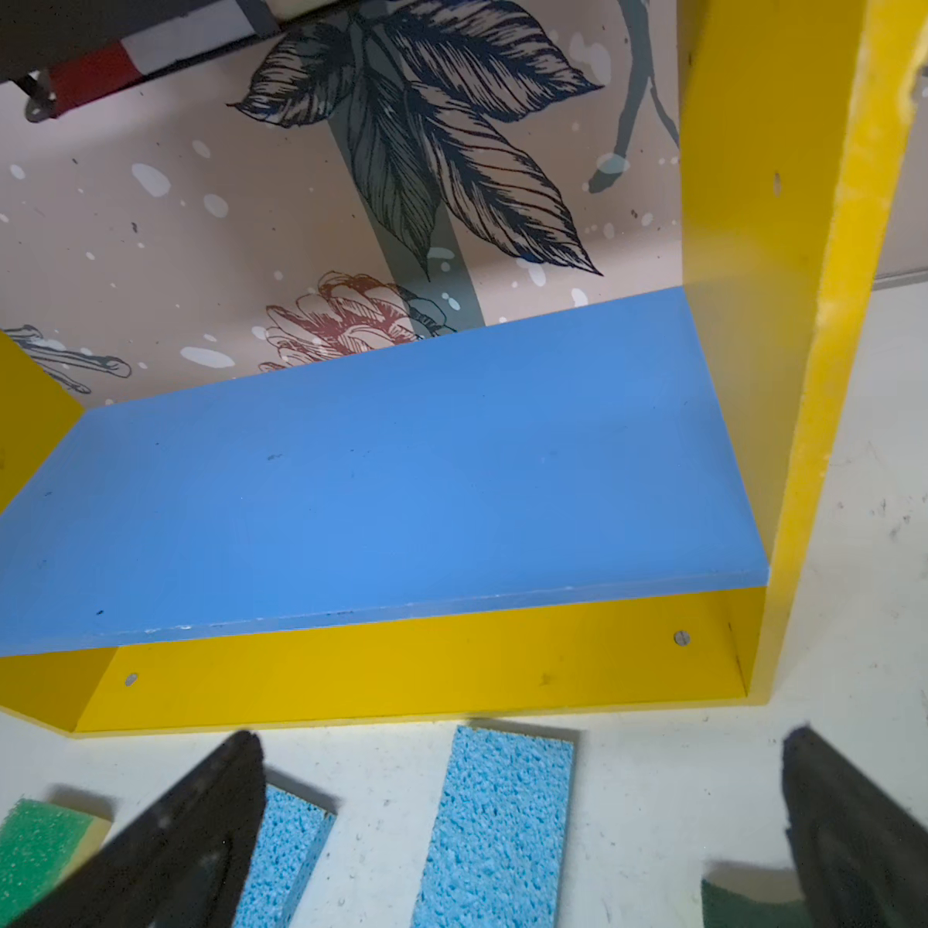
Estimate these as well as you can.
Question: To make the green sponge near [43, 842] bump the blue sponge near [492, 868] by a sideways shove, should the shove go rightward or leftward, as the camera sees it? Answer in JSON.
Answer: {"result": "rightward"}

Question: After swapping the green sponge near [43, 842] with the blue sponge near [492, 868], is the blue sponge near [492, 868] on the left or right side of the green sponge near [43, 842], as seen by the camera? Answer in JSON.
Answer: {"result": "left"}

